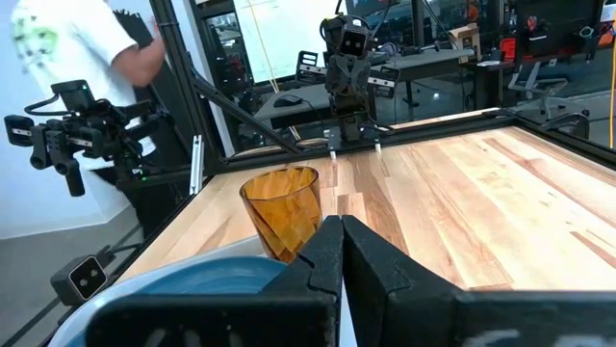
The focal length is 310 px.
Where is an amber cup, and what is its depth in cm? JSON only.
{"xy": [281, 198], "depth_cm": 31.2}
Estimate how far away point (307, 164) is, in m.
0.74
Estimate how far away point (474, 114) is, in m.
0.86
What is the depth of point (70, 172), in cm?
80.0
